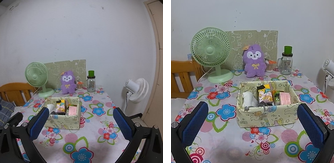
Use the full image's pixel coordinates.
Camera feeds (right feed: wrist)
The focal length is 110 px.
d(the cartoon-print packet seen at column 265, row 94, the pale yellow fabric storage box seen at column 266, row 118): 4 in.
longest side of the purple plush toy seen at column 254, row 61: 9 in.
